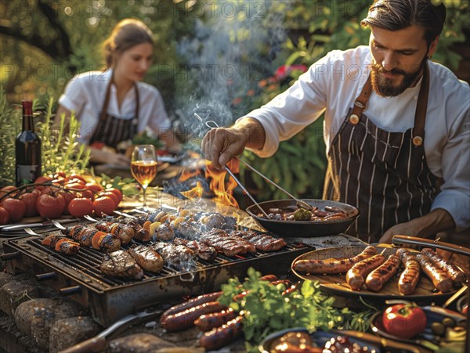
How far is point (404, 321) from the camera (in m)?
1.99
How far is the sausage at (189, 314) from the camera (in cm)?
219.7
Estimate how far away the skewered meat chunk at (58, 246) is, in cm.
294.1
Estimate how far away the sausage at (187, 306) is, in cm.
230.7
